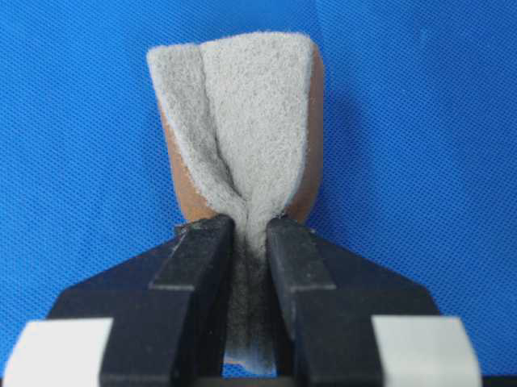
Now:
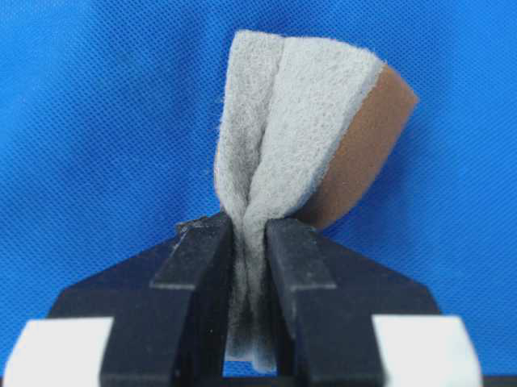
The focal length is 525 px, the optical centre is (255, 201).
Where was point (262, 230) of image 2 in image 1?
moved
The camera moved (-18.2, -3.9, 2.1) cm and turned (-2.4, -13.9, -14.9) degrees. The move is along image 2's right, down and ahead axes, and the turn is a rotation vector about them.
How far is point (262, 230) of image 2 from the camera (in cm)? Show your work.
In image 1: it moved, so can't triangulate
Estimated depth ~ 13.8 cm
